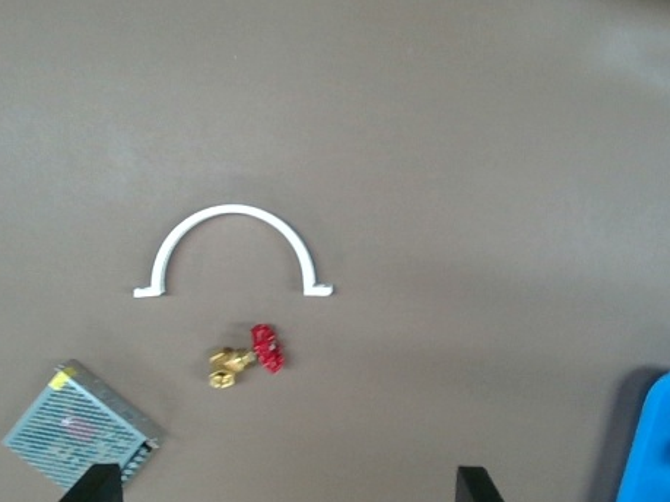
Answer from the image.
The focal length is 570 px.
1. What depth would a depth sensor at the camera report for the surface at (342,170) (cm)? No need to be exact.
59
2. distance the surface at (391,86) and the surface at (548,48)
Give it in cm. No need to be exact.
16
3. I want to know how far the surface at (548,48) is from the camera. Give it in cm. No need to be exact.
59
